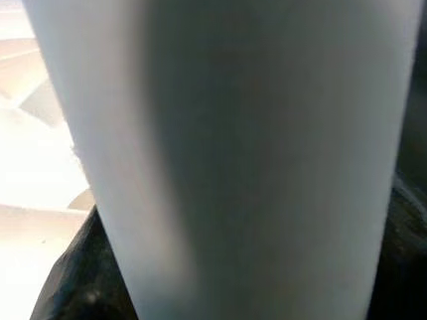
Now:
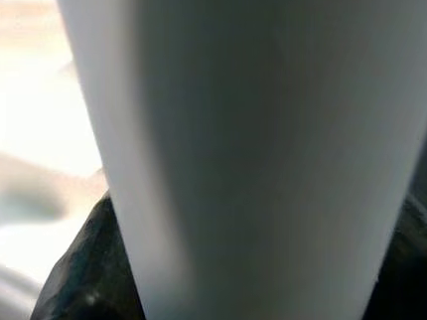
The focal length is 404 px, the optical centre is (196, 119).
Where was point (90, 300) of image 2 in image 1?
on the gripper
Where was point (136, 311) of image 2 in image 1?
on the gripper
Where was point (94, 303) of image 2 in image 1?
on the gripper
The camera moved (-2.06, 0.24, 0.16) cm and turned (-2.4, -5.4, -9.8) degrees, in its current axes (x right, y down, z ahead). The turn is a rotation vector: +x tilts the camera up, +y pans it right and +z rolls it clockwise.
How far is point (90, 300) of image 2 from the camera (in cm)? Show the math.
In image 1: it moves with the camera, so can't triangulate
Depth ≈ 5.7 cm
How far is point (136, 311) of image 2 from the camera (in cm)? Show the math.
In image 1: it moves with the camera, so can't triangulate
Depth ≈ 6.0 cm
